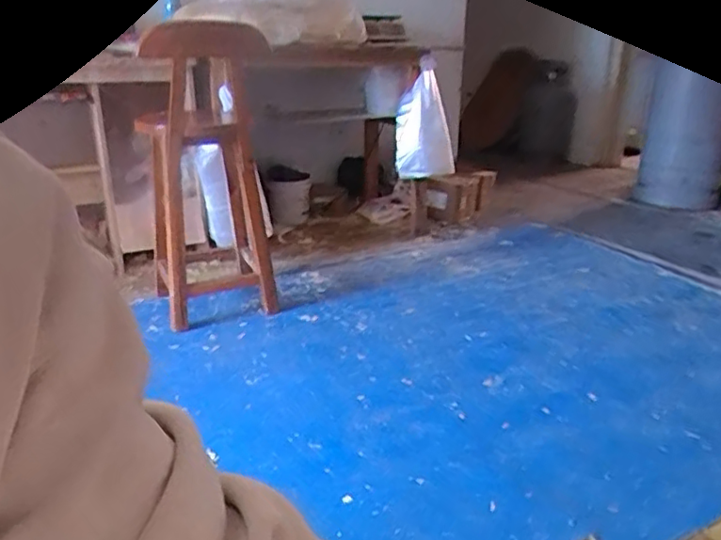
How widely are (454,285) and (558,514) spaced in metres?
1.224

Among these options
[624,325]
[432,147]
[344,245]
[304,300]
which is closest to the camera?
[624,325]

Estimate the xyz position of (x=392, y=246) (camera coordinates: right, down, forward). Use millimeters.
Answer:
(131, -100, 2576)

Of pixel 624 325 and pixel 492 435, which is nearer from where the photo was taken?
pixel 492 435

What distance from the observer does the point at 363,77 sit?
8.430 ft

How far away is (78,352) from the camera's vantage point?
0.698 ft

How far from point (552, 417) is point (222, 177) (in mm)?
1381

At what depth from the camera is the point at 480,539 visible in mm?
1098

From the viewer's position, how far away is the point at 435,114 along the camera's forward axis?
8.294 feet

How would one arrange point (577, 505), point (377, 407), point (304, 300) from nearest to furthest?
1. point (577, 505)
2. point (377, 407)
3. point (304, 300)

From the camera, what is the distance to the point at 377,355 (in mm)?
1720

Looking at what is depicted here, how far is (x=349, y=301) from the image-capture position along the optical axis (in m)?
2.112

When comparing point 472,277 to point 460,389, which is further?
point 472,277

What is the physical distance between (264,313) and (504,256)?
3.493 feet

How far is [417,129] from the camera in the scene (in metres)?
2.609

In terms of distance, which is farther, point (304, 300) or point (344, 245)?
point (344, 245)

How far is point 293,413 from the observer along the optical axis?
1.553 metres

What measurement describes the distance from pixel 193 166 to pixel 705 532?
1.887 metres

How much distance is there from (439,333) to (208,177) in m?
1.029

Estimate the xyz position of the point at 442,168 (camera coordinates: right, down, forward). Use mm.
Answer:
(334, -410, 2511)

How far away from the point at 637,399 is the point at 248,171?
120.2 centimetres

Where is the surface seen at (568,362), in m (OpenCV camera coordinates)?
(0.582, 0.260, 1.736)

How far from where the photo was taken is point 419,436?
139.0 centimetres
